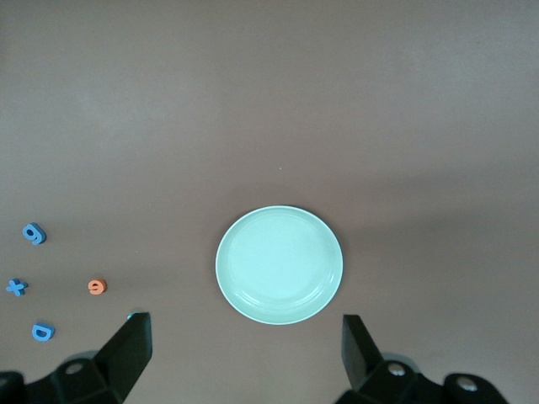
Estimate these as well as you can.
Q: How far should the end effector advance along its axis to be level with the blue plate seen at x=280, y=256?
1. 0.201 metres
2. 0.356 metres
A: 2
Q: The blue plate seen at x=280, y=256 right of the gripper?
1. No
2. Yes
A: 2
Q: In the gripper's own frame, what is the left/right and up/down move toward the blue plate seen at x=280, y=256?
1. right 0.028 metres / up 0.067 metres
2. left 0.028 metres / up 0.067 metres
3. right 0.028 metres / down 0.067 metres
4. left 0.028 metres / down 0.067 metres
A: 3
